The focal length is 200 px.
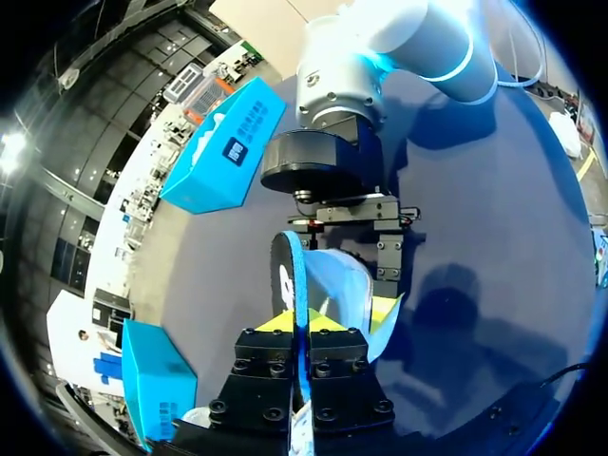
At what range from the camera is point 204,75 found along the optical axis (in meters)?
2.068

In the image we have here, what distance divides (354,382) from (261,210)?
1.153 ft

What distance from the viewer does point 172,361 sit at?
0.324 m

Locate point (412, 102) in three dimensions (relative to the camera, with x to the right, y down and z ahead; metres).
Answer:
(0.199, -0.236, 0.265)

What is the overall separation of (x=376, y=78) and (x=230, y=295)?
396 millimetres

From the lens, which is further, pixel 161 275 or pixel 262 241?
pixel 161 275

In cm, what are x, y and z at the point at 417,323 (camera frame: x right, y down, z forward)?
(11.5, 9.1, 16.3)

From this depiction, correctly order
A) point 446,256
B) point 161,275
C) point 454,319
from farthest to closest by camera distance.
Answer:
point 161,275 > point 446,256 > point 454,319

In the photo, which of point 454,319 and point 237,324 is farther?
point 237,324

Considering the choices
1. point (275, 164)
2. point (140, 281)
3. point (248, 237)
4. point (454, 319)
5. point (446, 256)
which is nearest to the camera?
point (275, 164)

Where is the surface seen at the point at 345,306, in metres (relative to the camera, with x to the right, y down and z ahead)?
(0.029, 0.049, 0.126)

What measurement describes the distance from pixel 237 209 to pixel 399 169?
341 millimetres

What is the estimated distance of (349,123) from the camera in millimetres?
142

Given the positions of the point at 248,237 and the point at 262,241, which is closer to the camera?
the point at 262,241

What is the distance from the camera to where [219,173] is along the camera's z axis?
38.2 cm

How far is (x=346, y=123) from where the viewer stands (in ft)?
0.472

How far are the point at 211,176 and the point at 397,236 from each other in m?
0.362

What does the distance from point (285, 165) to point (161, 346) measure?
555 millimetres

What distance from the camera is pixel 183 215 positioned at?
11.532ft

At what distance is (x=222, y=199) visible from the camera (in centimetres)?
41.2

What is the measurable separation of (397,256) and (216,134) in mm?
409

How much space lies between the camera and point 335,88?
14.3 centimetres

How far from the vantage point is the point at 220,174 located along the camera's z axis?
0.384m
